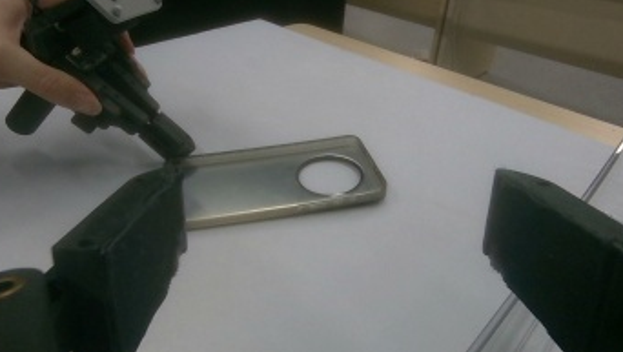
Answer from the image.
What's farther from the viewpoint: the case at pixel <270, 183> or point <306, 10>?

point <306, 10>

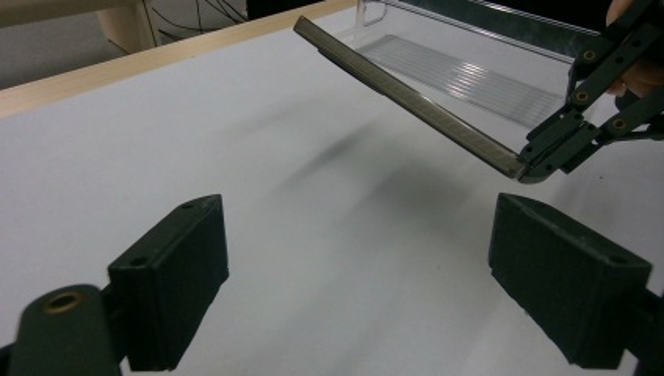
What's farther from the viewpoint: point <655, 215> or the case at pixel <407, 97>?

point <655, 215>

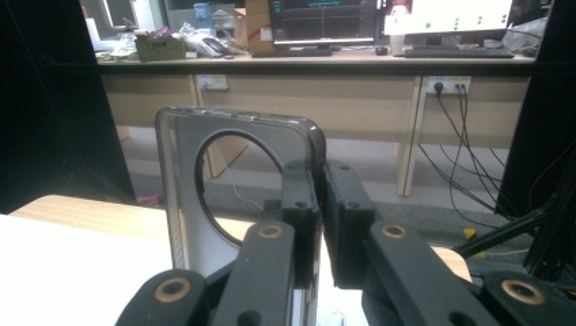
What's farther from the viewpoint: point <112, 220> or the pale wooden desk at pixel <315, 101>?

pale wooden desk at pixel <315, 101>

